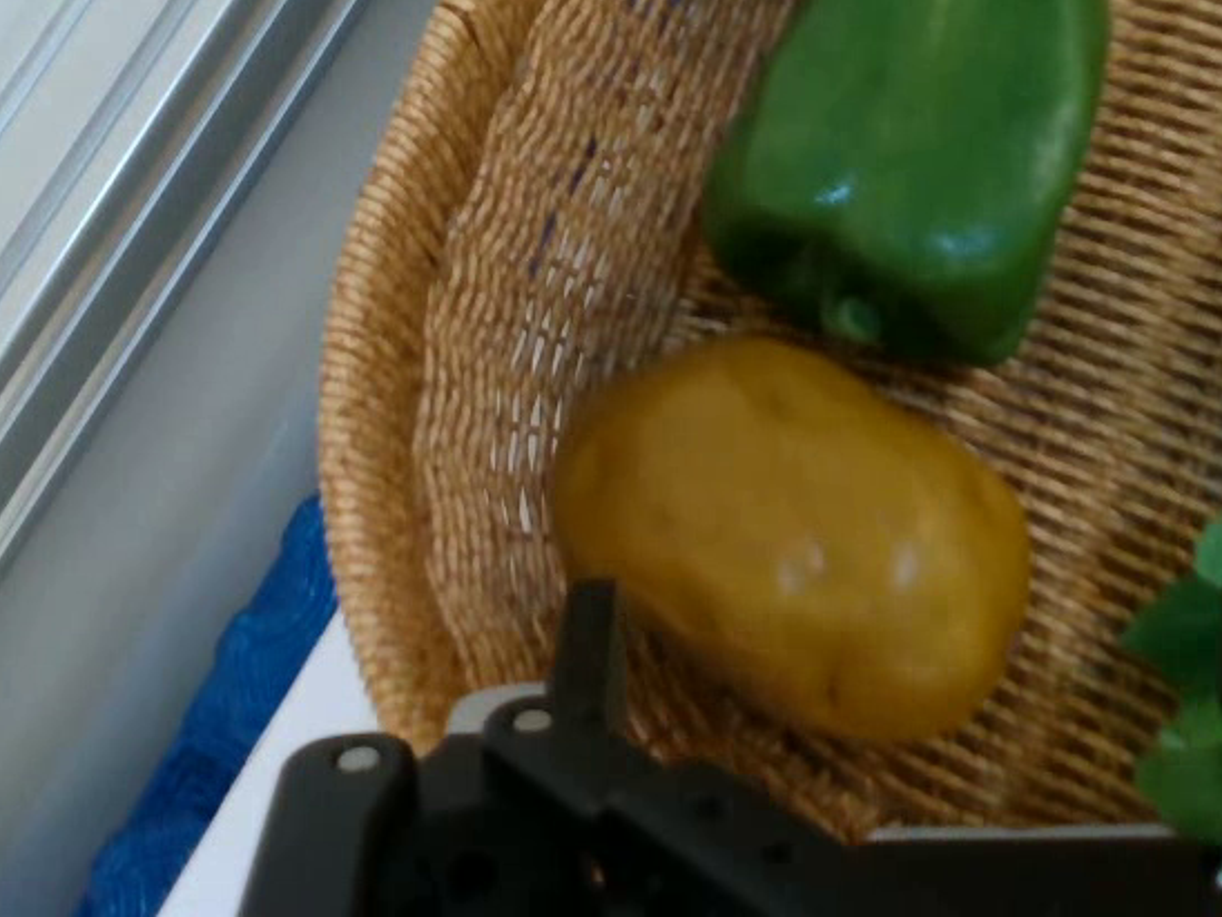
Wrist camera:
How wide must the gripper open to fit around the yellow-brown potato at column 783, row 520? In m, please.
about 0.058 meters
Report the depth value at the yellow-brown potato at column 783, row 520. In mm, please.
about 235 millimeters
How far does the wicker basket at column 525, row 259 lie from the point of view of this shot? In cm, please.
about 27.9 centimeters
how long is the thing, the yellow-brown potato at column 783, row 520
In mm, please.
about 88 millimeters
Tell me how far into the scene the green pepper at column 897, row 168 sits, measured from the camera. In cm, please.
about 23.6 centimeters
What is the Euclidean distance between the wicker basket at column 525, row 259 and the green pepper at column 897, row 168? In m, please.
about 0.083 meters
